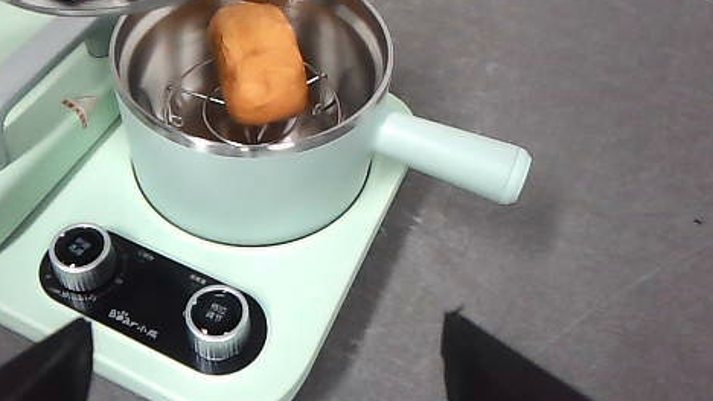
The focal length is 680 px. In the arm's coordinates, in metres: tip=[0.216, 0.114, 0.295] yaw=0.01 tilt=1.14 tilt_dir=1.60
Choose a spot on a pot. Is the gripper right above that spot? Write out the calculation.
Pot: at (232, 183)
Spot straight below the gripper: below the image
Error right in the image ≈ -0.023 m
Error up in the image ≈ 0.177 m
Image right, in the arm's axes = (cos(yaw), sin(yaw)) = (cos(0.01), sin(0.01)) = (1.000, 0.010)
Image up, in the arm's axes = (-sin(yaw), cos(yaw)) = (-0.010, 1.000)
Move = error right × image right + error up × image up = -0.023 × (1.000, 0.010) + 0.177 × (-0.010, 1.000) = (-0.025, 0.177) m
New position = tip + move = (0.216, 0.114) + (-0.025, 0.177) = (0.191, 0.291) m
Distance to move = √((-0.025)² + 0.177²) = 0.179 m
Lined up (within 0.02 m)? 0.179 ≥ 0.02, so no
